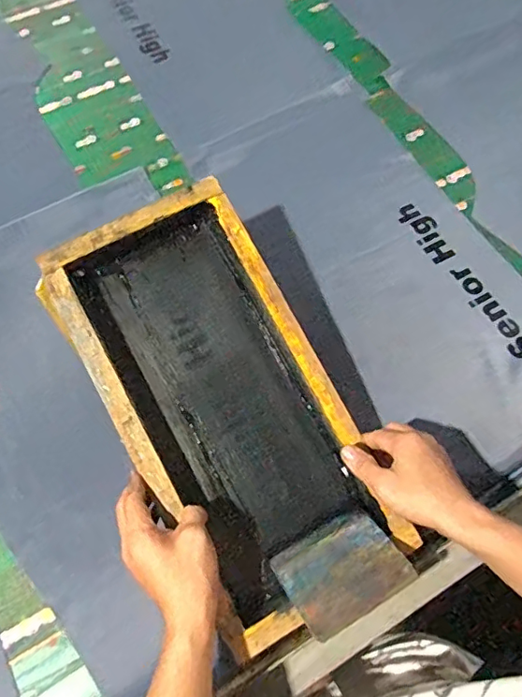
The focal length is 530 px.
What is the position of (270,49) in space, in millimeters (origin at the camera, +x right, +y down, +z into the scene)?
(17, -524, 933)

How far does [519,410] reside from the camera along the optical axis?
0.659 meters

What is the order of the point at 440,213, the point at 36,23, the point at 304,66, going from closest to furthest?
the point at 440,213 < the point at 304,66 < the point at 36,23

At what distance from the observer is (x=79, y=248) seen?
561mm

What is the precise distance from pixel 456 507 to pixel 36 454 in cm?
46.4

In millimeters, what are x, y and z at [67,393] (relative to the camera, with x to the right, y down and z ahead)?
(-244, 57, 672)

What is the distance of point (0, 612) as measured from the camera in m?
0.562

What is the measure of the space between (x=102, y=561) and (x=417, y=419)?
405 millimetres

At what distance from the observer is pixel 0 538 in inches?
22.98

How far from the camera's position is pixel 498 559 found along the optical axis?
0.447 metres

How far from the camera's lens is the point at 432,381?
2.210 feet

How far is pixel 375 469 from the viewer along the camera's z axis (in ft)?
1.613

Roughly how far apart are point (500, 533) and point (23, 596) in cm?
47.9

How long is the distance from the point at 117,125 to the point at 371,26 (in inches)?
25.48

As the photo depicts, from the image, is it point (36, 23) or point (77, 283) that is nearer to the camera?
point (77, 283)

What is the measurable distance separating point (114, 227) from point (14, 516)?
1.108 feet

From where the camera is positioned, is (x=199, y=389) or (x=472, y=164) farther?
(x=472, y=164)

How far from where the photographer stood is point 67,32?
0.988 m

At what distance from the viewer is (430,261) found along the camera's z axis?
76.3cm

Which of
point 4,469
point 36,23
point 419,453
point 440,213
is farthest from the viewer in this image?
point 36,23

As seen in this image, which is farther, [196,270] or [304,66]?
[304,66]

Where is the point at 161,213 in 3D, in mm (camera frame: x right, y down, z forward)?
(-108, -147, 577)

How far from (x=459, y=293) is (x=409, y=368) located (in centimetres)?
14.2
